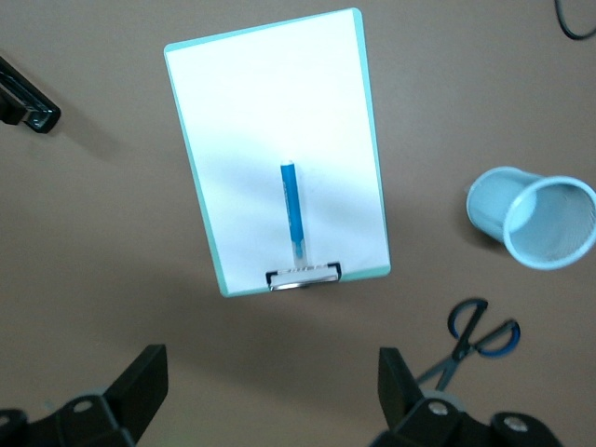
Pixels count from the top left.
- For this frame, decide whether the end effector is aligned with the blue marker located at (x=293, y=203) to within 4.3cm. Format: JSON
- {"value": false}
- Depth to the clipboard located at (x=279, y=150), please. In cm, please. Format: JSON
- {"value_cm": 42}
- How far must I push the gripper forward so the fingertips line up with the blue marker located at (x=293, y=203)? In cm, please. Format: JSON
- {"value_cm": 27}
